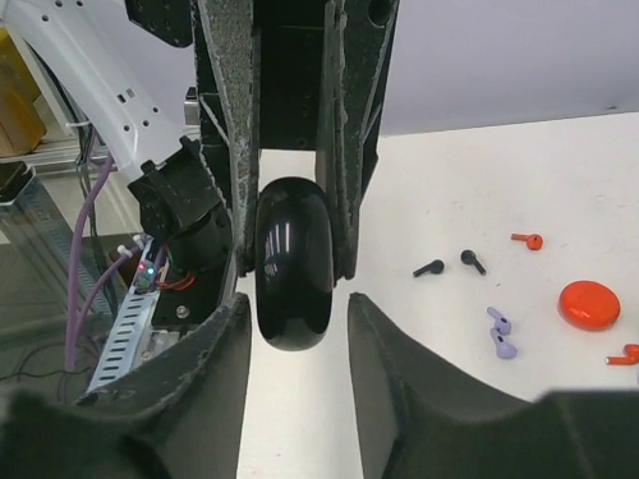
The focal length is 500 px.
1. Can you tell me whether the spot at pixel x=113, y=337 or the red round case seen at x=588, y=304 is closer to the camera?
The red round case seen at x=588, y=304.
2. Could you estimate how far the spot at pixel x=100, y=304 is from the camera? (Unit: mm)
590 mm.
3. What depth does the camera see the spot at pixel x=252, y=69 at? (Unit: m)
0.145 m.
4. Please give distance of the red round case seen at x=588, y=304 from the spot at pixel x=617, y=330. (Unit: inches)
1.3 in.
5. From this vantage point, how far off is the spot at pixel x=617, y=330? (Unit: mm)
442 mm.
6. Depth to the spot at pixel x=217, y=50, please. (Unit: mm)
144 mm.
